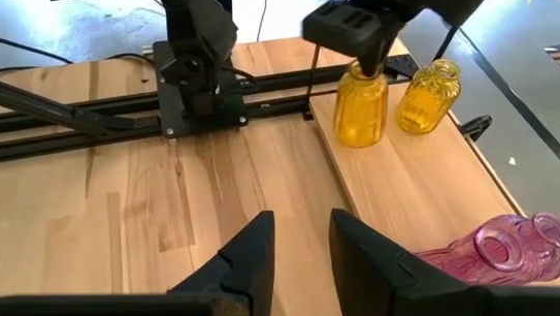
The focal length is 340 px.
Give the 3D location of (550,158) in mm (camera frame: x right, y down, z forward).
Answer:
(1294, 3, 1620)

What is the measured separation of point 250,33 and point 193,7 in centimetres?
170.6

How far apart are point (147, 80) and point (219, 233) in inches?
11.98

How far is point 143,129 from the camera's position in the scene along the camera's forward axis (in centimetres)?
48.4

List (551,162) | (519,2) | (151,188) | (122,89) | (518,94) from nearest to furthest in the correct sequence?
(151,188) → (122,89) → (551,162) → (518,94) → (519,2)

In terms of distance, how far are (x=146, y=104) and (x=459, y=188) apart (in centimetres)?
46.2

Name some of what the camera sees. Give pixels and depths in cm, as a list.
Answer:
- shelf board (420, 191): 43.0 cm

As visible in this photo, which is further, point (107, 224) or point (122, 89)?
point (122, 89)

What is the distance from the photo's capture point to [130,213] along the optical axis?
42.5 cm

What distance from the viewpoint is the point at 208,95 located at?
46.0 cm

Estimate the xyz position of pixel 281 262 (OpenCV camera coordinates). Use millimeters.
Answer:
(1, 128, 407)

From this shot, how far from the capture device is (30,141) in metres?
0.46

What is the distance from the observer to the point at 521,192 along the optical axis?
150.3 centimetres

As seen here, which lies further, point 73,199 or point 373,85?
point 73,199

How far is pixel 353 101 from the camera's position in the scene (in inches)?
15.55

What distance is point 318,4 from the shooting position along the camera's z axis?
2199 millimetres

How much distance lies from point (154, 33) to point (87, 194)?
168.5 cm

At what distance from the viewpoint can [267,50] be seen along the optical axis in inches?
24.64
